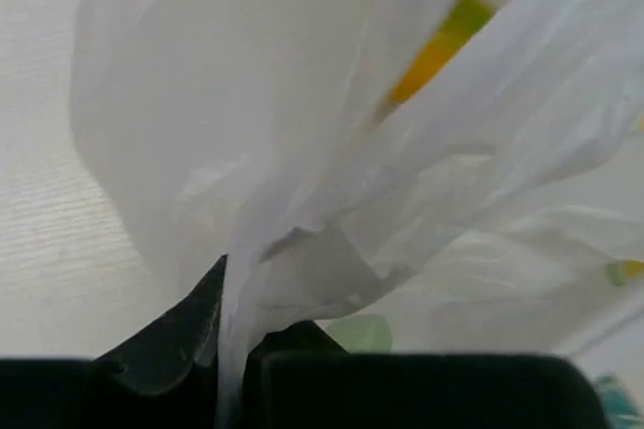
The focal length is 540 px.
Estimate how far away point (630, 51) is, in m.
0.282
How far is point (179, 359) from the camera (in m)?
0.075
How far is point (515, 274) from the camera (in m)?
0.285
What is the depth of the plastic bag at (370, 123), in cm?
28.5
